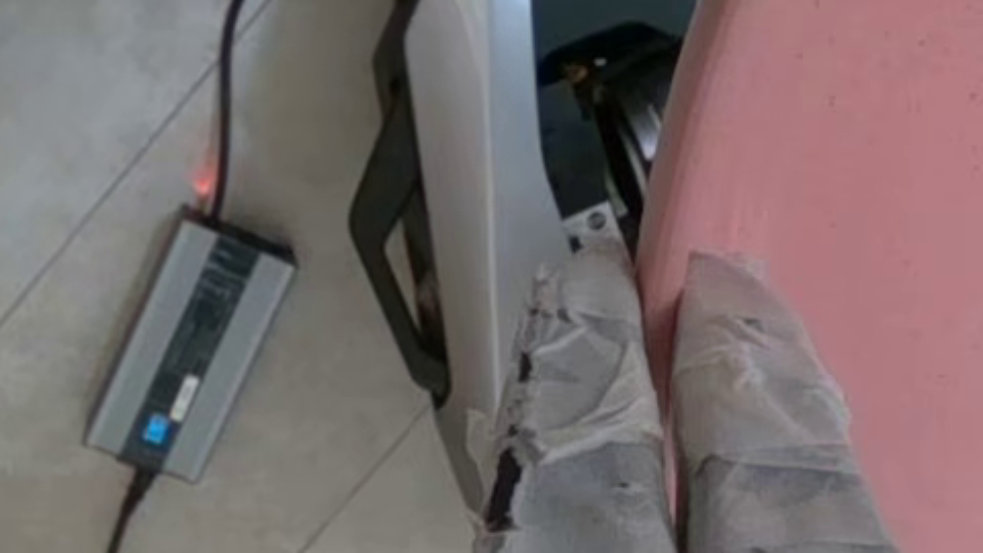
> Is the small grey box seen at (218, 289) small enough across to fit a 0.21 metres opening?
Yep.
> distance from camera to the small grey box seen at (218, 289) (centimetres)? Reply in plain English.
The small grey box seen at (218, 289) has a depth from the camera of 107.0 centimetres.
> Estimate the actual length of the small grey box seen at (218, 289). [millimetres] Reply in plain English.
The real-world length of the small grey box seen at (218, 289) comes to approximately 217 millimetres.
